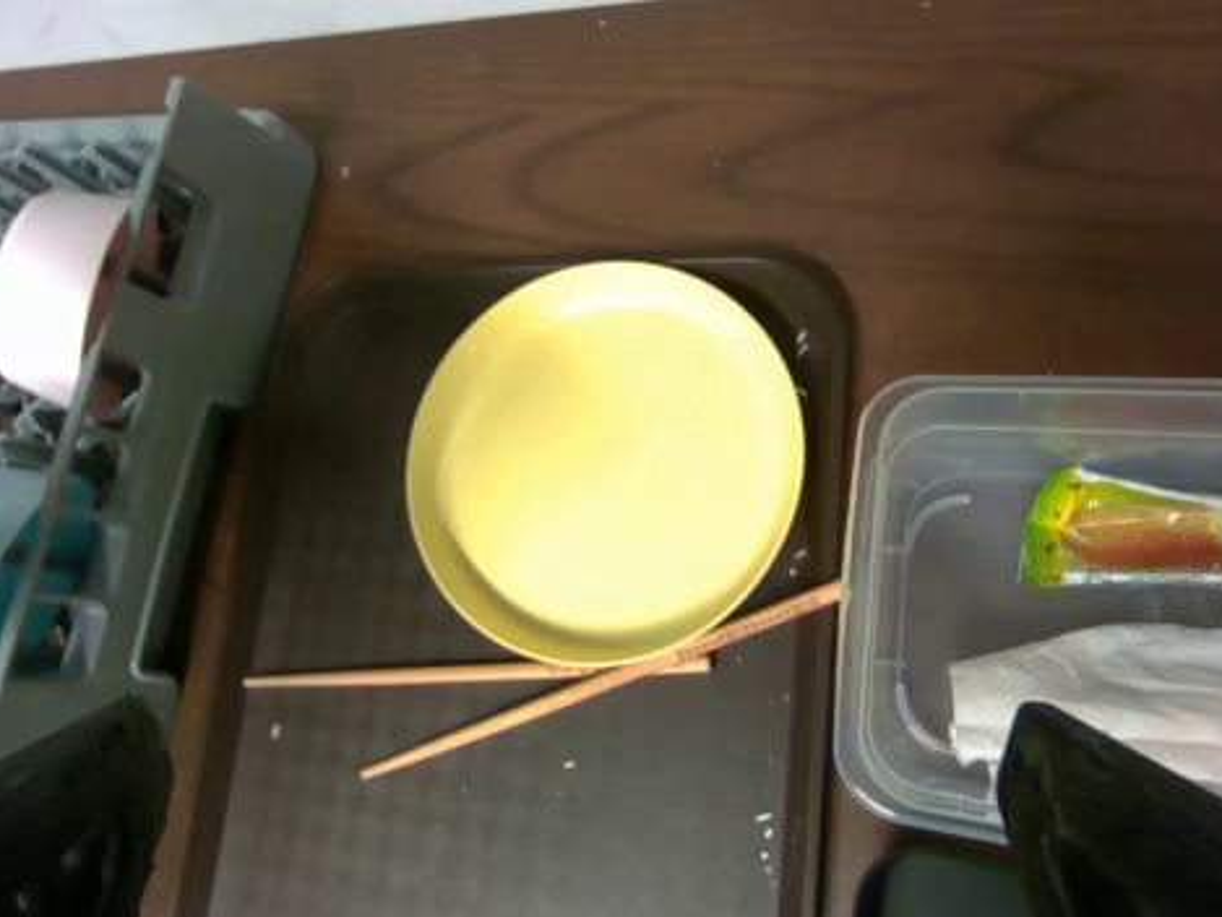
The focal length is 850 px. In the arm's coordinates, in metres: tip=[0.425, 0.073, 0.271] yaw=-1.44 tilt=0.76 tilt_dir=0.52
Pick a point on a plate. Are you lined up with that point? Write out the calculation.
Plate: at (608, 446)
Where the gripper would land, going straight down: (801, 717)
Gap right in the image ~ -0.081 m
Gap up in the image ~ 0.121 m
Image right, in the arm's axes = (cos(yaw), sin(yaw)) = (cos(-1.44), sin(-1.44)) = (0.130, -0.991)
Image up, in the arm's axes = (-sin(yaw), cos(yaw)) = (0.991, 0.130)
Move = gap right * image right + gap up * image up = -0.081 * (0.130, -0.991) + 0.121 * (0.991, 0.130) = (0.109, 0.096) m
New position = tip + move = (0.425, 0.073) + (0.109, 0.096) = (0.534, 0.169) m
Distance to move = sqrt(0.109**2 + 0.096**2) = 0.145 m
Lined up (within 0.02 m)? 0.145 >= 0.02, so no
